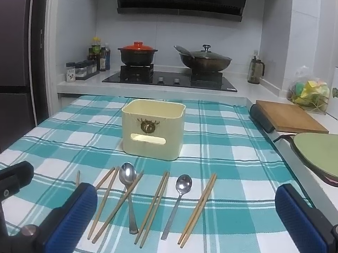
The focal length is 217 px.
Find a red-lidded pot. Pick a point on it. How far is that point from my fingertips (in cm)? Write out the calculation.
Where the fingertips would meet: at (186, 179), depth: about 12.9 cm
Red-lidded pot: at (137, 54), depth: about 120.2 cm
Ahead = object depth - fingertip depth = 120.2 - 12.9 = 107.3 cm
Right of the fingertips: about -27.4 cm
Down from the fingertips: about -41.7 cm
Straight-line distance = sqrt(ahead^2 + right^2 + down^2) = sqrt(107.3^2 + (-27.4)^2 + (-41.7)^2) = 118.3 cm
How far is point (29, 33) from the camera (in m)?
0.843
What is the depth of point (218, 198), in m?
0.437
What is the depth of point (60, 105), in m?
1.064
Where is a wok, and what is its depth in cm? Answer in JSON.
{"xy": [205, 62], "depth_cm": 116.0}
